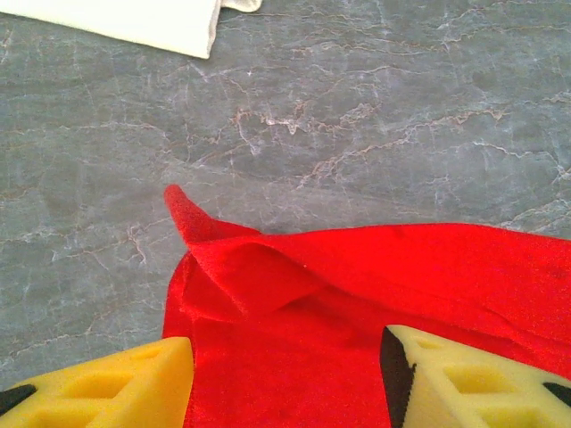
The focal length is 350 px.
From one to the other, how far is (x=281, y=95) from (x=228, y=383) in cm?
16.3

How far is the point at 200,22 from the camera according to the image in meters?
0.193

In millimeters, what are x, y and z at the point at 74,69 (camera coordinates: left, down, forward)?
(119, -83, 200)

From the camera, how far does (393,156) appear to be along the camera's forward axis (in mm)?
205

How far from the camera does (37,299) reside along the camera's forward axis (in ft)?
0.619

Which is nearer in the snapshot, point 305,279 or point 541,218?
point 305,279

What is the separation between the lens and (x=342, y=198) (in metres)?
0.202

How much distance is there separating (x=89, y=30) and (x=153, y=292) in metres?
0.150

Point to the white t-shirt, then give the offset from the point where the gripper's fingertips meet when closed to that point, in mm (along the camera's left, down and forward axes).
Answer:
[152, 19], offset (72, -143, 99)

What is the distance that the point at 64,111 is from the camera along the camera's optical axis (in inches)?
7.77

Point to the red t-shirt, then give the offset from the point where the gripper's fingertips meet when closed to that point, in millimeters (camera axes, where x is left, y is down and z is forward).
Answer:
(401, 276), offset (-65, -1, 99)

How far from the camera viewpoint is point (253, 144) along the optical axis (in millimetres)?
202

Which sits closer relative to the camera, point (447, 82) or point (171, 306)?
point (171, 306)

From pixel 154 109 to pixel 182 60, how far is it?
0.109 feet

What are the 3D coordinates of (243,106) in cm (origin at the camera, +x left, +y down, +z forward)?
(2.2, -6.3, 20.3)

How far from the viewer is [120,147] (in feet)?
0.648

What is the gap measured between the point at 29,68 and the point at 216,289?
0.165m

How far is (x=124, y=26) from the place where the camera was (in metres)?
0.192

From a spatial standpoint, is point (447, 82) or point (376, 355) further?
point (447, 82)
